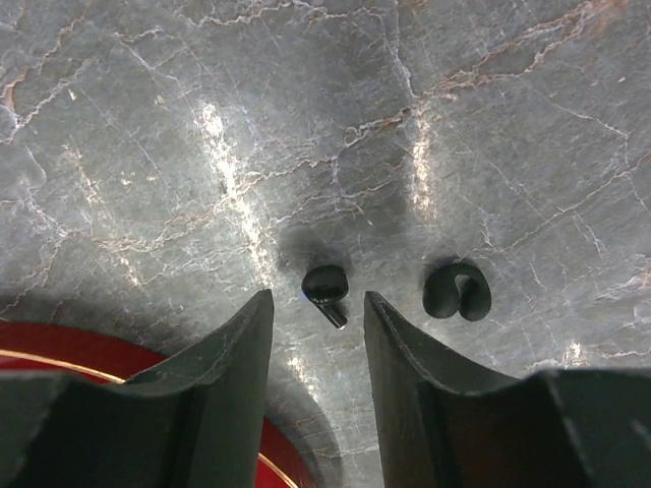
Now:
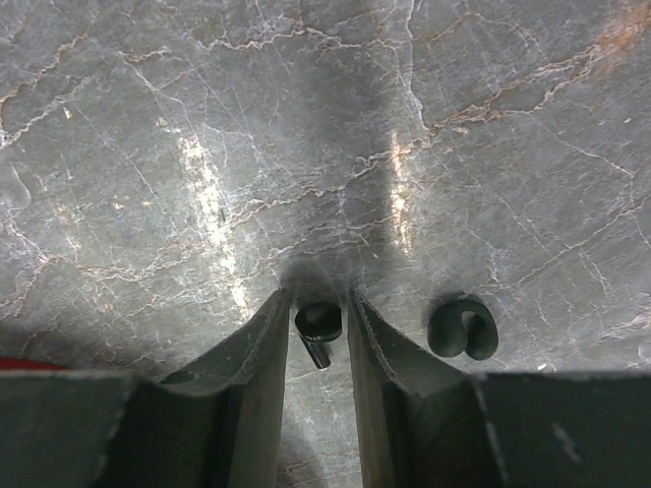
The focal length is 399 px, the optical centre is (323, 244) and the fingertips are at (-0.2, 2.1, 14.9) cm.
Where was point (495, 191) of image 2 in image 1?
[486, 156]
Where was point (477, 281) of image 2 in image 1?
[471, 245]
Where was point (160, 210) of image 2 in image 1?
[164, 185]
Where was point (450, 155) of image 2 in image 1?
[439, 121]
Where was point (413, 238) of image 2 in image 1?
[406, 205]
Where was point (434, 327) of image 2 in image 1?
[429, 290]
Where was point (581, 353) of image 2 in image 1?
[576, 314]
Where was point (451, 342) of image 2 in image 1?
[444, 303]
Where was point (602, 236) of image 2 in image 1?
[596, 198]
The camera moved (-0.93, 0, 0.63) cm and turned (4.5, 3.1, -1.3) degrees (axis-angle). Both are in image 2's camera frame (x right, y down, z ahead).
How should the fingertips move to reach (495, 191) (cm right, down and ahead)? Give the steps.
In image 1: (486, 156)
Lens distortion: small
Corrected for the turn = (486, 156) rotated by (-4.5, -3.1, 1.3) degrees = (461, 193)
Parallax in x = 461 - 495 = -34 px
Pixels from centre = 461 - 323 = 138 px
Depth = (focal length × move right - pixels from centre × move ahead) / parallax = (399 × (-0.93) - 138 × 0.63) / (-34) = (-371.07 - 86.94) / (-34) = -458.01 / (-34) = 13.5 cm
Right of the camera = (x - centre x) × depth / focal length = (495 - 323) × 13.5 / 399 = 5.8 cm
Down from the camera = (y - centre y) × depth / focal length = (191 - 244) × 13.5 / 399 = -1.8 cm
Offset = (right, down, depth) - fingertips = (5.8, -1.8, 13.5) - (-0.2, 2.1, 14.9) = (6.0, -3.9, -1.4) cm
If I closed now, would that point be between the fingertips? no
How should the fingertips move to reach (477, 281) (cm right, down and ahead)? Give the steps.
In image 1: (471, 245)
Lens distortion: small
Corrected for the turn = (471, 245) rotated by (-4.5, -3.1, 1.3) degrees = (447, 279)
Parallax in x = 447 - 477 = -30 px
Pixels from centre = 447 - 323 = 124 px
Depth = (focal length × move right - pixels from centre × move ahead) / parallax = (399 × (-0.93) - 124 × 0.63) / (-30) = (-371.07 - 78.12) / (-30) = -449.19 / (-30) = 15.0 cm
Right of the camera = (x - centre x) × depth / focal length = (477 - 323) × 15.0 / 399 = 5.8 cm
Down from the camera = (y - centre y) × depth / focal length = (281 - 244) × 15.0 / 399 = 1.4 cm
Offset = (right, down, depth) - fingertips = (5.8, 1.4, 15.0) - (-0.2, 2.1, 14.9) = (6.0, -0.7, 0.1) cm
If I closed now, would that point be between the fingertips? no
